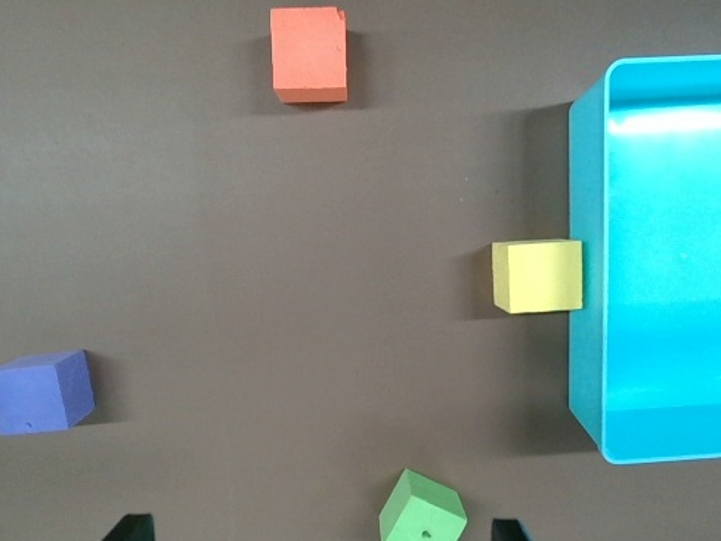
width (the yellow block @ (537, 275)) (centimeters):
7.5
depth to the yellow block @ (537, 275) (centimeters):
48.6
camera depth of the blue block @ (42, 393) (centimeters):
49.8
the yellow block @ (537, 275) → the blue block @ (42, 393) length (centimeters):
44.2
